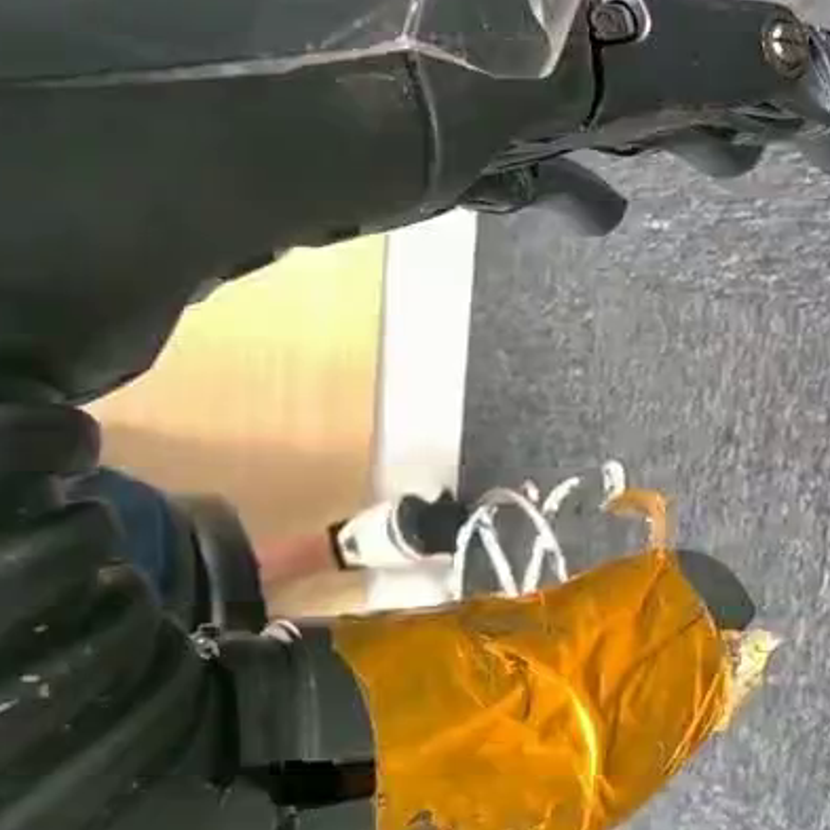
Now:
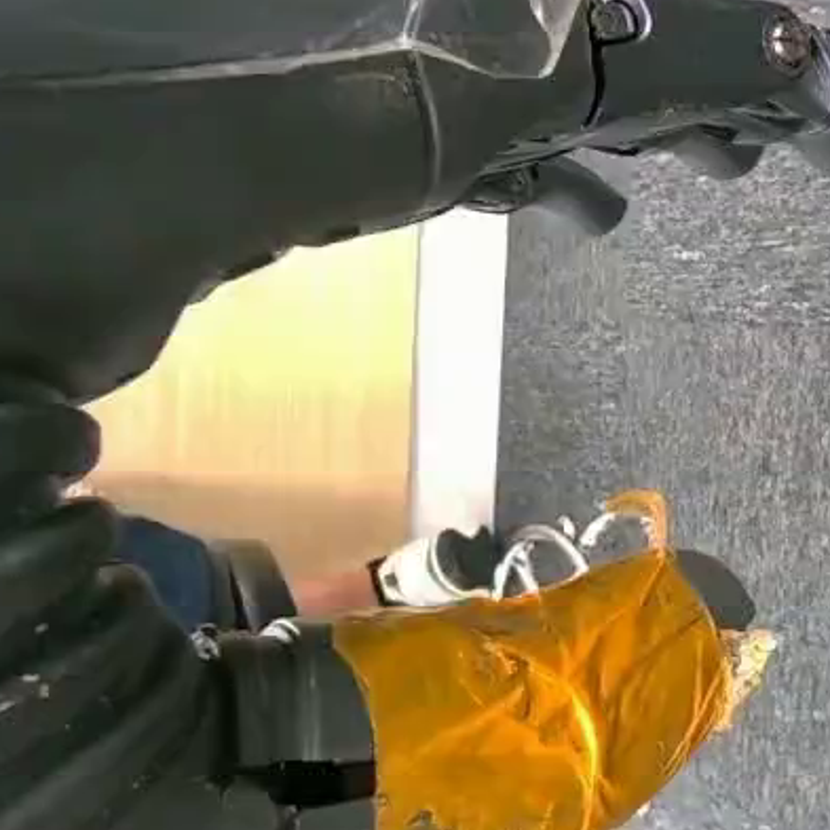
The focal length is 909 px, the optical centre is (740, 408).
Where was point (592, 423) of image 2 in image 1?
[559, 389]
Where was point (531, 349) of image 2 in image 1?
[498, 313]
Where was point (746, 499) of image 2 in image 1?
[709, 468]
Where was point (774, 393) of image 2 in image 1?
[739, 364]
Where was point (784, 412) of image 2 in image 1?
[749, 383]
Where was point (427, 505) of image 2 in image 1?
[390, 468]
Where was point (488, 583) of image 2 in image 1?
[450, 548]
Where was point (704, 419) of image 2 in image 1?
[669, 387]
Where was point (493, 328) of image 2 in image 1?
[461, 291]
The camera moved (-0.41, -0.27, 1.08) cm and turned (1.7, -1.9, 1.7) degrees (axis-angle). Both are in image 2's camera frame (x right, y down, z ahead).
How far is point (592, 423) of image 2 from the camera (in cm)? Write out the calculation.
Same point in image 1: (559, 389)
Lens distortion: small
Corrected for the turn = (559, 389) rotated by (-1.7, 1.9, -1.7) degrees = (590, 421)
Shift in x = 590 - 592 = -2 px, too small to triangulate
Estimated depth ≈ 97.6 cm
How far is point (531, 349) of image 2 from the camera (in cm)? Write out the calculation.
Same point in image 1: (498, 313)
Lens distortion: small
Corrected for the turn = (498, 313) rotated by (-1.7, 1.9, -1.7) degrees = (528, 348)
Shift in x = 528 - 531 = -3 px, too small to triangulate
Estimated depth ≈ 107.9 cm
